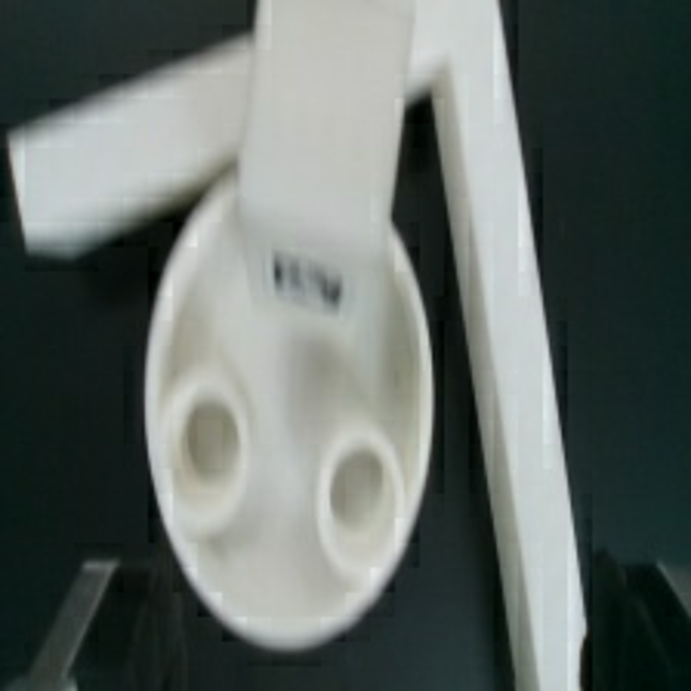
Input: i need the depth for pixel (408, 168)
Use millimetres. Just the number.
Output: 204
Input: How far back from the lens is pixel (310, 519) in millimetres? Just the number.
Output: 194
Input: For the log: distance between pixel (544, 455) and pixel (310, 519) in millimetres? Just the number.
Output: 90
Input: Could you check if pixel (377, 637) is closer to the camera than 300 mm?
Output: yes
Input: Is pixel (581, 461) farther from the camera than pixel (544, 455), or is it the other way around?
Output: pixel (581, 461)
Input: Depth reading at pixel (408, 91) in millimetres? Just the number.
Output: 176
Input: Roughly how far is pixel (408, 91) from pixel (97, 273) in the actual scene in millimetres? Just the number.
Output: 130
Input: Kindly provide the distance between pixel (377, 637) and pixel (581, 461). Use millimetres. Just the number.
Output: 97
